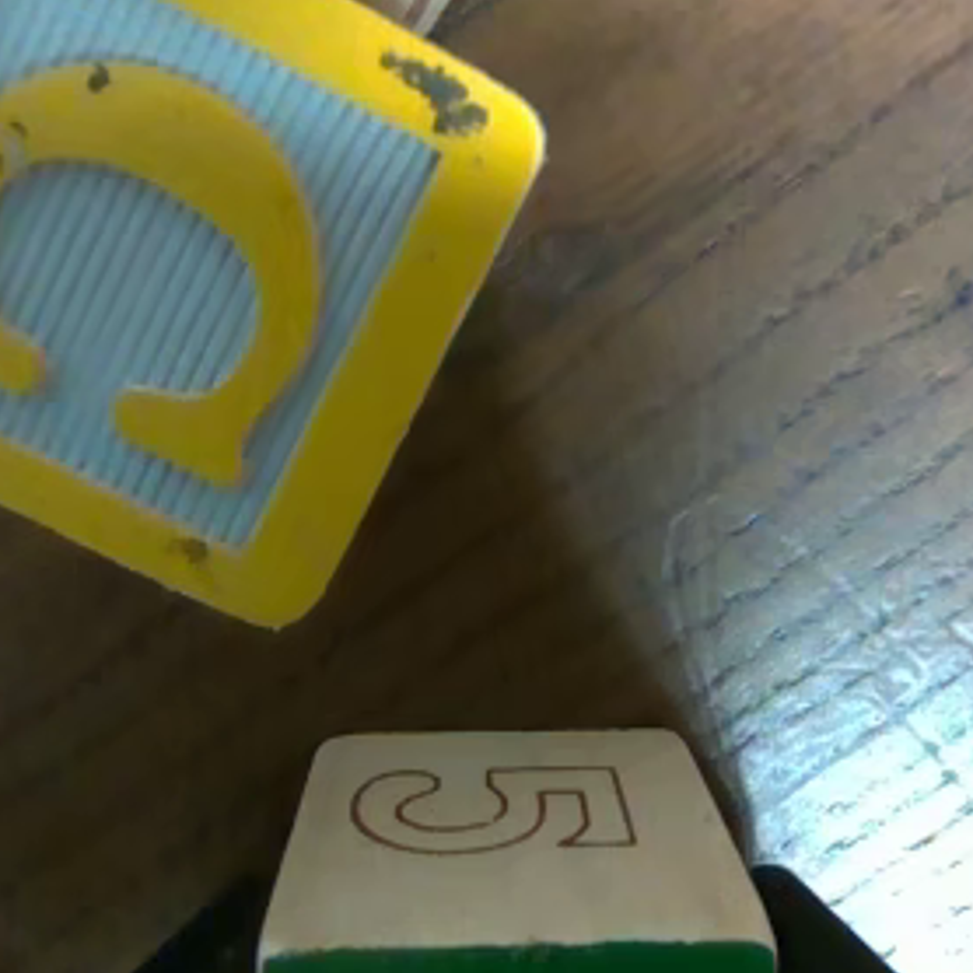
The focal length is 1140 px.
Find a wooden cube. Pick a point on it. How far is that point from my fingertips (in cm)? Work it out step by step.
Where the fingertips would meet: pixel (490, 932), depth: about 9.5 cm
Wooden cube: pixel (519, 936), depth: about 6.6 cm
Forward = object depth - fingertip depth = 6.6 - 9.5 = -2.9 cm
Right of the fingertips: about 0.2 cm
Down from the fingertips: about -1.0 cm
Total distance = sqrt(forward^2 + right^2 + down^2) = sqrt((-2.9)^2 + 0.2^2 + (-1.0)^2) = 3.1 cm
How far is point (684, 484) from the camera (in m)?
0.088
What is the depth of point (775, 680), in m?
0.092
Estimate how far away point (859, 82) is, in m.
0.082
